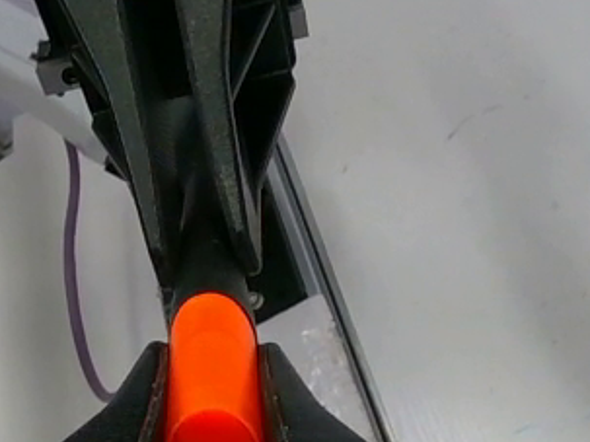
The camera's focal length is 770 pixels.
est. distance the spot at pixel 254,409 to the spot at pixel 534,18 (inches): 20.8
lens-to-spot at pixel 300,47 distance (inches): 27.0
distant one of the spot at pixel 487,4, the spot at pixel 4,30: spot at pixel 487,4
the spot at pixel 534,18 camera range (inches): 22.8
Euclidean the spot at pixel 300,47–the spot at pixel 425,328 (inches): 12.0
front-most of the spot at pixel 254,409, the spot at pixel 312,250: spot at pixel 254,409
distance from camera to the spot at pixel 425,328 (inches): 19.3
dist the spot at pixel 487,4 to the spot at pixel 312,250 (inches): 9.3
